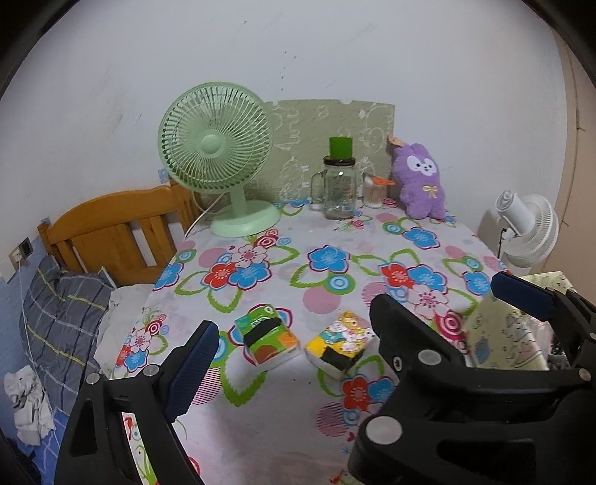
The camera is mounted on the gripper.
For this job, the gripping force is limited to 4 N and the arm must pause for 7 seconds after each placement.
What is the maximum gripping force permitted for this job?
The maximum permitted gripping force is 4 N.
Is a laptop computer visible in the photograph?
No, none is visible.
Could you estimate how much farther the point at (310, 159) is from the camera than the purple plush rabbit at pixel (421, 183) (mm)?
Around 84 millimetres
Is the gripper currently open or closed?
The gripper is open.
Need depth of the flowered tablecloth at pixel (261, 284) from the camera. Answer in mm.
Around 353 millimetres
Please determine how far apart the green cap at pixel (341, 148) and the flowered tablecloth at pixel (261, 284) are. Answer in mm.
Around 318 millimetres
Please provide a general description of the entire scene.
A table covered with a floral cloth stands against a pale wall, holding a green fan, a glass jar with a green top, a purple plush toy and two small colourful packs. A wooden headboard and bedding are visible on the left, and a white fan is on the right. The dark fingers of a gripper extend into the foreground.
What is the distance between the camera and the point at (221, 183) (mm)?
Around 390 millimetres
